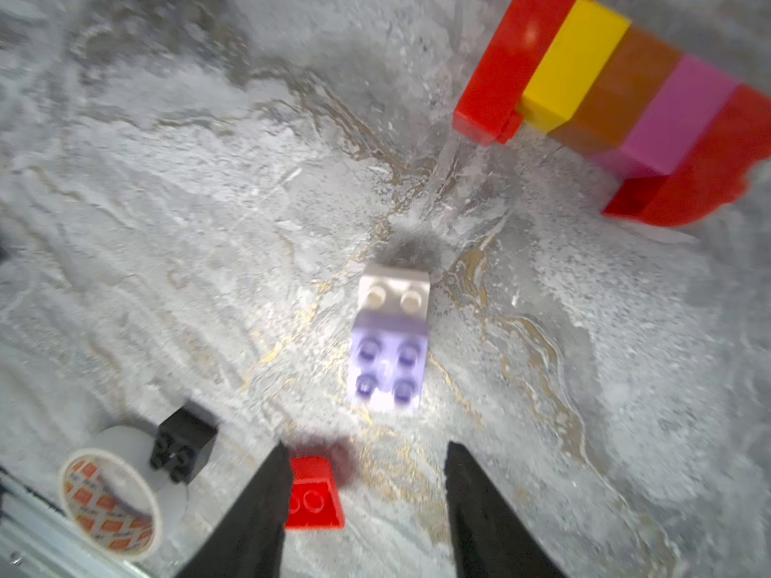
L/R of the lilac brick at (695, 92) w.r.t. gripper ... Right.
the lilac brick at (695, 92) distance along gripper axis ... 6 cm.
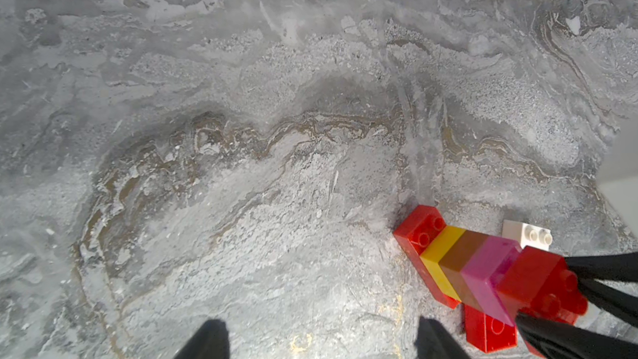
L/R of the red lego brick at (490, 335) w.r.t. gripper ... Right.
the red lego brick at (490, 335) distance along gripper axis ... 10 cm.
